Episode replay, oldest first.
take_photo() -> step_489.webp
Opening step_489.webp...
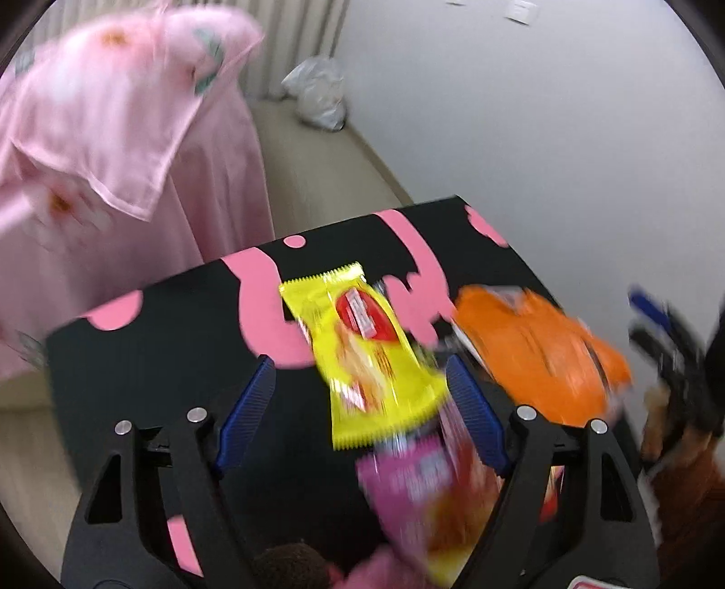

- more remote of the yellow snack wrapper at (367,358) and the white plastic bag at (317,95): white plastic bag
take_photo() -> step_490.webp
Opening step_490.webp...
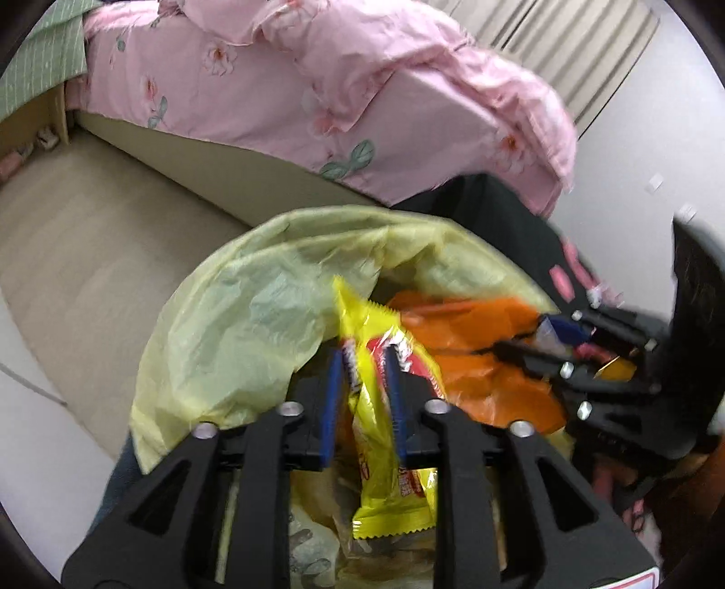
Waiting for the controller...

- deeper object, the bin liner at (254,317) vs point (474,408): point (474,408)
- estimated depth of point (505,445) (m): 0.063
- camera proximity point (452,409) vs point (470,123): point (452,409)
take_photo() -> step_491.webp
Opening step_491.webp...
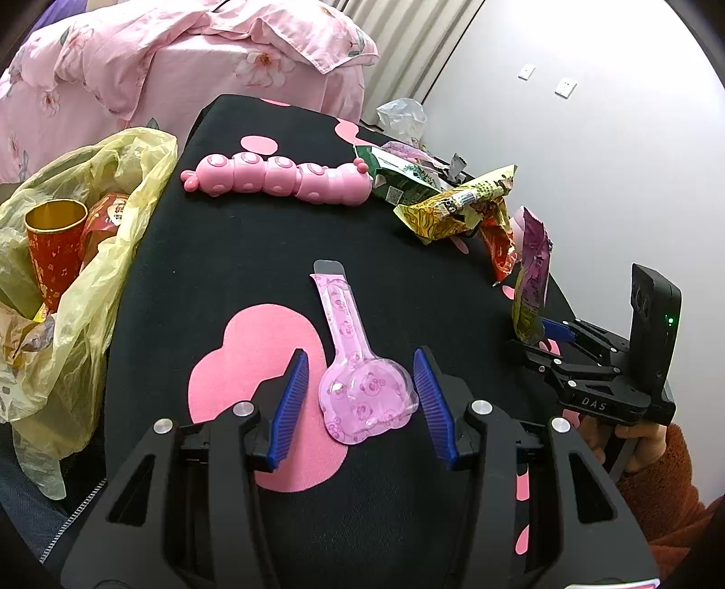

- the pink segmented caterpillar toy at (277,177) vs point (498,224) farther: point (498,224)
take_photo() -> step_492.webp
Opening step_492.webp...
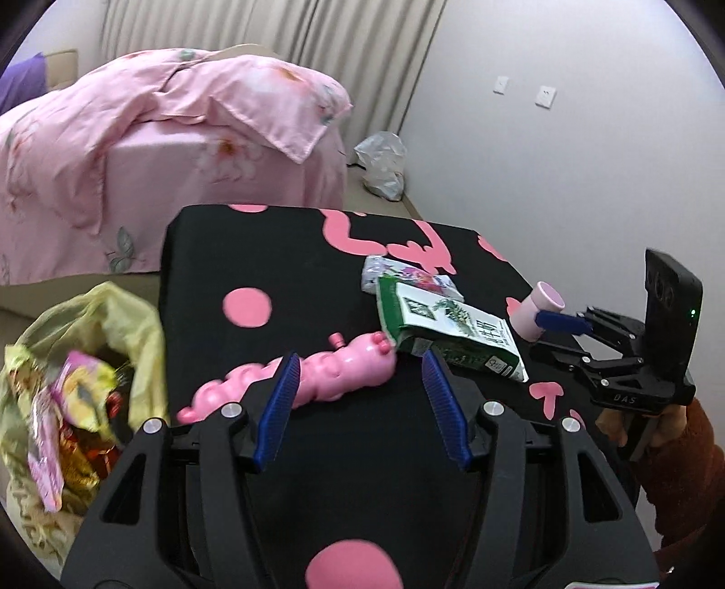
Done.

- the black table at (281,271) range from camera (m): 0.255
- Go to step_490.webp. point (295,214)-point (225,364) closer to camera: point (225,364)
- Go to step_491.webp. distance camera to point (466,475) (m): 0.123
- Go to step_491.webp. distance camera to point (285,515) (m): 0.080
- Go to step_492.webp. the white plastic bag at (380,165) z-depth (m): 1.645
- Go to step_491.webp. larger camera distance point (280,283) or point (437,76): point (437,76)
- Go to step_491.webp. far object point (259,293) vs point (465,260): point (465,260)
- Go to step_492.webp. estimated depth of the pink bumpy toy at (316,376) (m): 0.162
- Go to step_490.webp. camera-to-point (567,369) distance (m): 0.111
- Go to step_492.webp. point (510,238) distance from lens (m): 0.936
